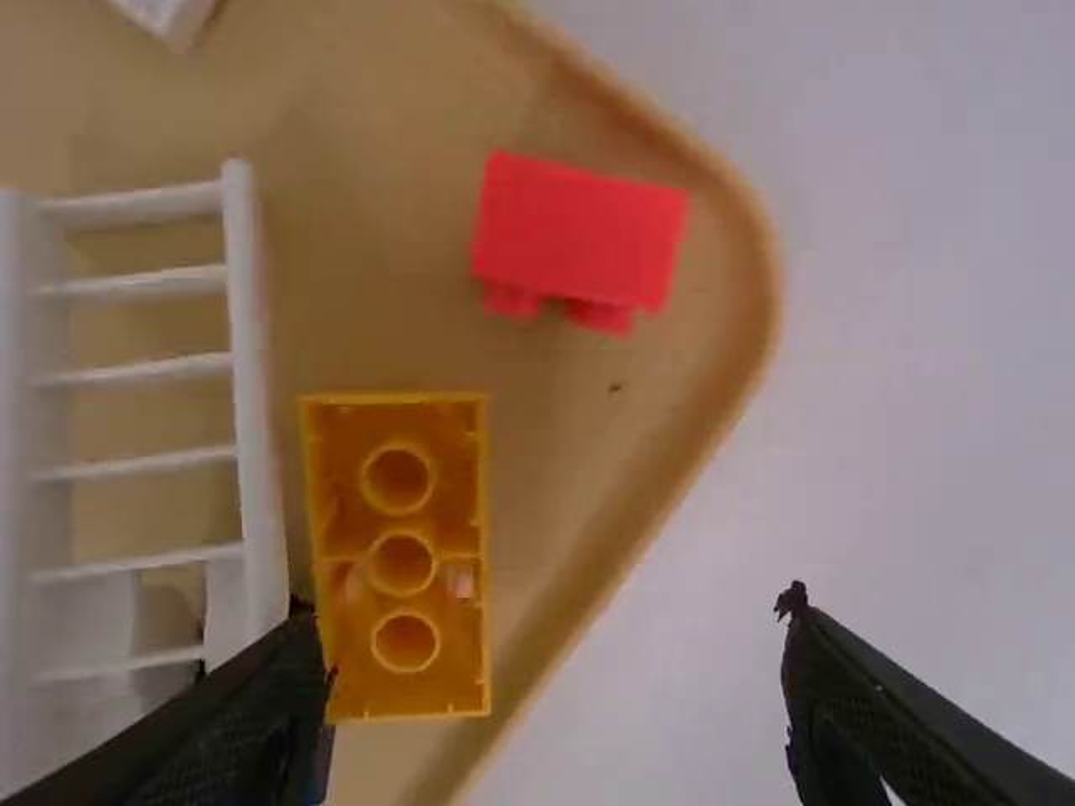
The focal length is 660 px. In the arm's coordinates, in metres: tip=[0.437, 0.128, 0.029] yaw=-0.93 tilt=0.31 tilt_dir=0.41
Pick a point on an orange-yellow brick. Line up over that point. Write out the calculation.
Orange-yellow brick: at (402, 554)
Spot straight below the gripper: (536, 529)
Offset right in the image: about -0.027 m
Offset up in the image: about 0.003 m
Image right, in the arm's axes = (cos(yaw), sin(yaw)) = (cos(-0.93), sin(-0.93)) = (0.598, -0.802)
Image up, in the arm's axes = (-sin(yaw), cos(yaw)) = (0.802, 0.598)
Move = offset right * image right + offset up * image up = -0.027 * (0.598, -0.802) + 0.003 * (0.802, 0.598) = (-0.014, 0.023) m
Goal = tip + move = (0.437, 0.128) + (-0.014, 0.023) = (0.423, 0.151) m
Distance to move = sqrt((-0.014)^2 + 0.023^2) = 0.027 m
Already lined up (within 0.02 m)? 0.027 >= 0.02, so no
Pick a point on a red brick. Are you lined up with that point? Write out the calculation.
Red brick: at (582, 234)
Spot straight below the gripper: (536, 529)
Offset right in the image: about 0.006 m
Offset up in the image: about 0.060 m
Image right, in the arm's axes = (cos(yaw), sin(yaw)) = (cos(-0.93), sin(-0.93)) = (0.598, -0.802)
Image up, in the arm's axes = (-sin(yaw), cos(yaw)) = (0.802, 0.598)
Move = offset right * image right + offset up * image up = 0.006 * (0.598, -0.802) + 0.060 * (0.802, 0.598) = (0.052, 0.031) m
Goal = tip + move = (0.437, 0.128) + (0.052, 0.031) = (0.489, 0.159) m
Distance to move = sqrt(0.052^2 + 0.031^2) = 0.061 m
Lined up (within 0.02 m)? 0.061 >= 0.02, so no
